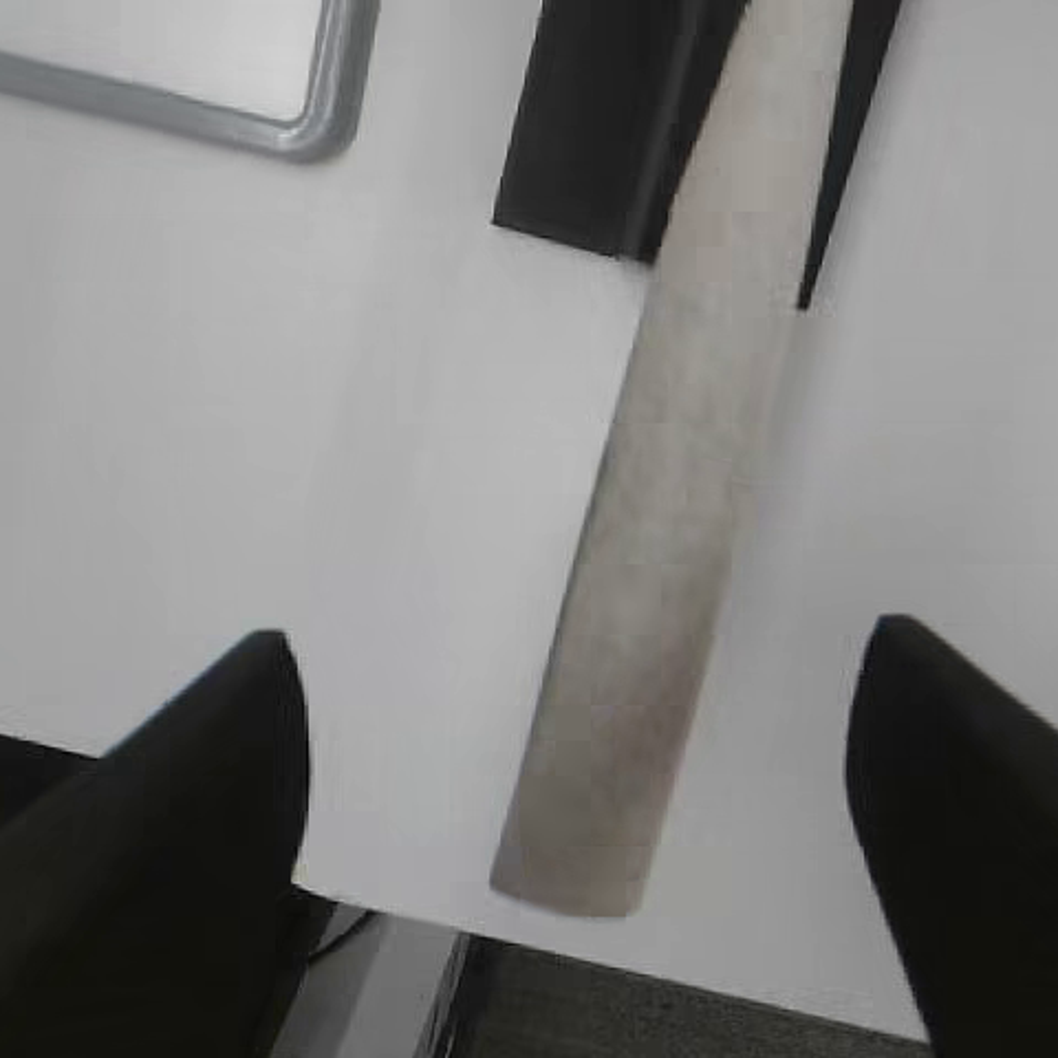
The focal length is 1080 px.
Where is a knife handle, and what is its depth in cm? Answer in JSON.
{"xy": [668, 532], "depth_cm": 12.6}
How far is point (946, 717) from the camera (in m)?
0.099
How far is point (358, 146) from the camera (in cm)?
25.3
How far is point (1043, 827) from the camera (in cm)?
8.1
